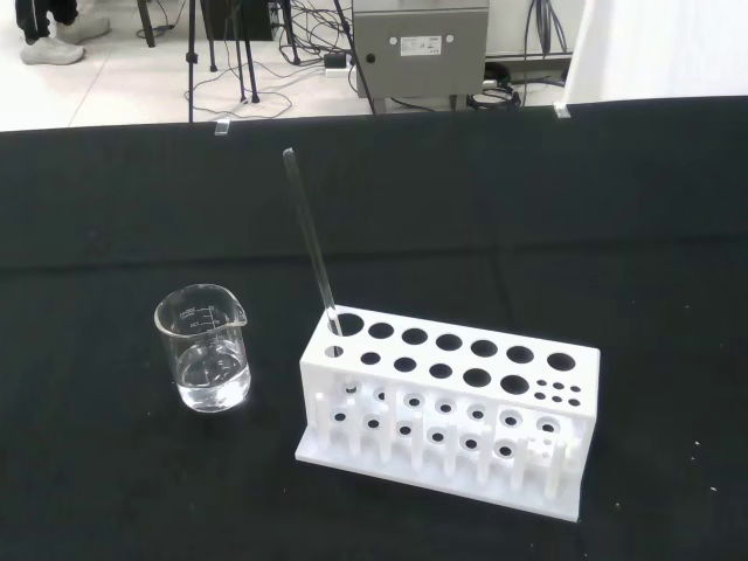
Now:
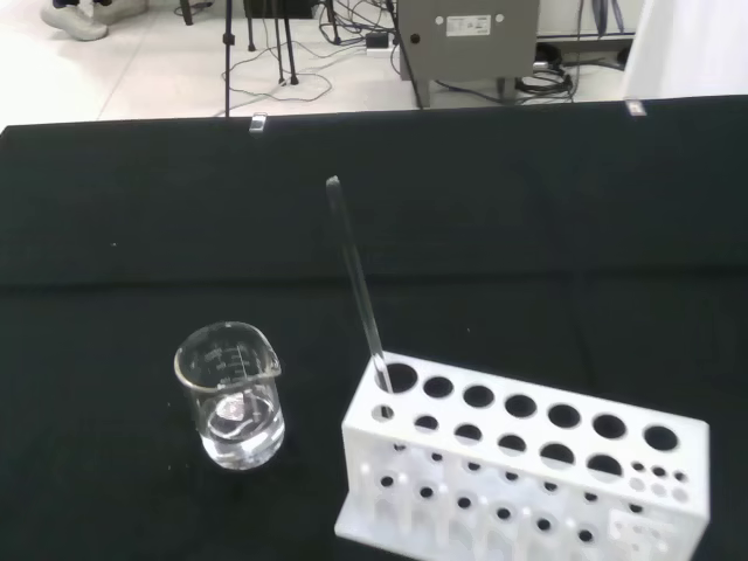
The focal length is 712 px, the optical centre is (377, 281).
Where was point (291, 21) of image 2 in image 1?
[252, 43]
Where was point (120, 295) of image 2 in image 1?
[100, 274]
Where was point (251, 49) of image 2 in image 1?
[213, 70]
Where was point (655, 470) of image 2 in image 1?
[555, 385]
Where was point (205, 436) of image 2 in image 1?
[181, 386]
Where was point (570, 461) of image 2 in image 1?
[488, 381]
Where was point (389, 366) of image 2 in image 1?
[340, 316]
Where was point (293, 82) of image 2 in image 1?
[255, 100]
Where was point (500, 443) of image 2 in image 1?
[431, 370]
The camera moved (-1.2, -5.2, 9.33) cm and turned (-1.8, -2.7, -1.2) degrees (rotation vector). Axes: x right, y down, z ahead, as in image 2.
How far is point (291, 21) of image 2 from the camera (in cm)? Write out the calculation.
Same point in image 1: (252, 43)
Lens distortion: small
With the camera's turn undone = (252, 43) rotated by (1.8, 2.7, 1.2) degrees = (290, 17)
Shift in y = 17 - 21 = -4 px, too small to triangulate
Depth by eye ≈ 314.9 cm
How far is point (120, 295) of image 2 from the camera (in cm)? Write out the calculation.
Same point in image 1: (100, 274)
Lens distortion: small
With the camera's turn undone = (100, 274) rotated by (1.8, 2.7, 1.2) degrees = (138, 247)
Shift in y = 247 - 295 = -48 px
Pixels from centre = 247 - 281 = -34 px
Depth = (focal length * move down - pixels from centre * move ahead) / shift = (712 * (-5.2) - (-34) * 9.33) / (-48) = (-3702.4 - (-317.22)) / (-48) = -3385.18 / (-48) = 70.5 cm
